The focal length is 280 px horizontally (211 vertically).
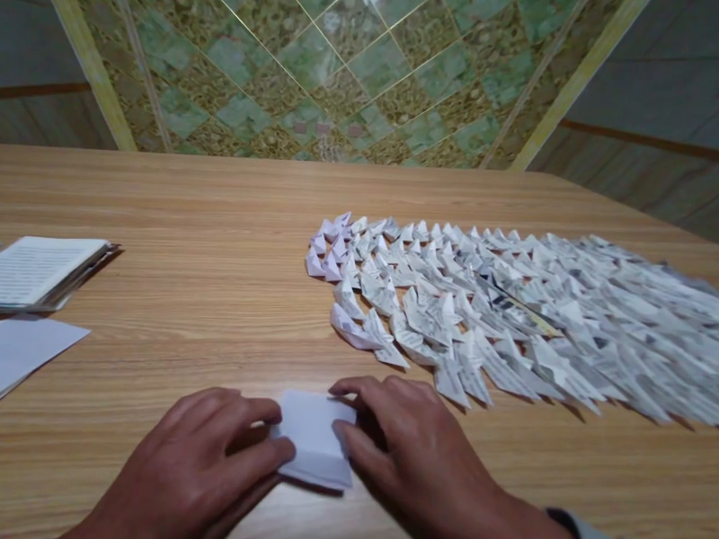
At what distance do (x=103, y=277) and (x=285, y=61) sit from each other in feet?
6.774

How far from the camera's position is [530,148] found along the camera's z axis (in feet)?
7.536

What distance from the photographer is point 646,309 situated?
44.1 centimetres

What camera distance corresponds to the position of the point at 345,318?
339 mm

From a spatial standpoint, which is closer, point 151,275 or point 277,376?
point 277,376

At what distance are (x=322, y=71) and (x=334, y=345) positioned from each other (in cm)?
213.9

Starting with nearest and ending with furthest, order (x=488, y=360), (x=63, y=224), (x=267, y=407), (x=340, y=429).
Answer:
(x=267, y=407), (x=340, y=429), (x=488, y=360), (x=63, y=224)

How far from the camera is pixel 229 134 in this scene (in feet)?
6.020

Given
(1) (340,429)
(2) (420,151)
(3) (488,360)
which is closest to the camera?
(1) (340,429)

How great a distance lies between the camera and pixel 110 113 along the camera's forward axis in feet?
5.218

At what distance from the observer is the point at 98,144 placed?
1.660 metres

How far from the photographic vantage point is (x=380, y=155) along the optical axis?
84.23 inches

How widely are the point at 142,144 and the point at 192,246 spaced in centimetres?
228.3

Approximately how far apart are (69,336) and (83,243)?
17.3 centimetres

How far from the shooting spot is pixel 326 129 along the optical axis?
1897mm

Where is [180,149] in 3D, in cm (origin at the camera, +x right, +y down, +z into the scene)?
(-131.8, -117.2, 185.2)

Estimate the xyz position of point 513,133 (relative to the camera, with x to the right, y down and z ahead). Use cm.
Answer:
(110.9, -132.5, 216.6)

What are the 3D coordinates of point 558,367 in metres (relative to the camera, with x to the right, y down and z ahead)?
(0.202, 0.134, 0.336)

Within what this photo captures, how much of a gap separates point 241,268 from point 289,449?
0.923 feet

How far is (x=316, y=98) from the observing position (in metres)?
1.709

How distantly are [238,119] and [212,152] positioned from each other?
344 mm

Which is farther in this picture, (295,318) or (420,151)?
(420,151)

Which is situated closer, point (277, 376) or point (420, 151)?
point (277, 376)
